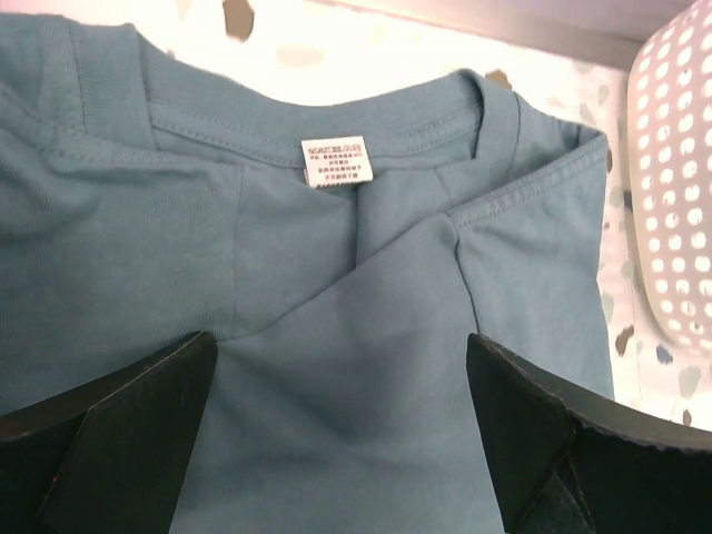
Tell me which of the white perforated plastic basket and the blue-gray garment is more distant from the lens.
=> the white perforated plastic basket
